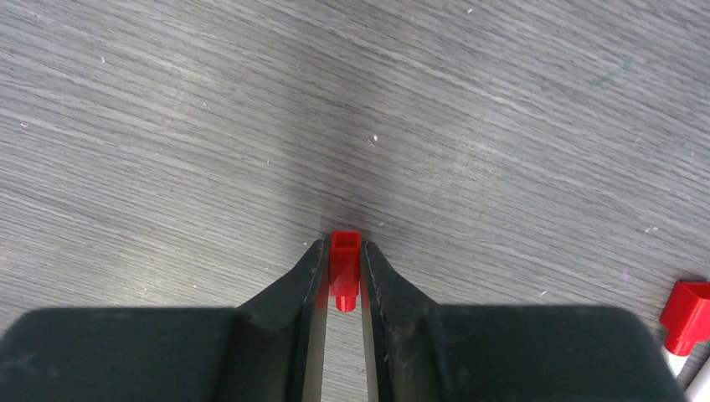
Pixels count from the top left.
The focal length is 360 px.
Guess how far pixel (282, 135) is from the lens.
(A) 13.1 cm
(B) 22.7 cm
(A) 13.1 cm
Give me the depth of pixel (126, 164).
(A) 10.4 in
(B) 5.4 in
(B) 5.4 in
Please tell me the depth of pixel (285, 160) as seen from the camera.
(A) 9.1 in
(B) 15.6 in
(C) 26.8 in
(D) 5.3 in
(D) 5.3 in
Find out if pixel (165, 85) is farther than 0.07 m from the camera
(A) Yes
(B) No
(A) Yes
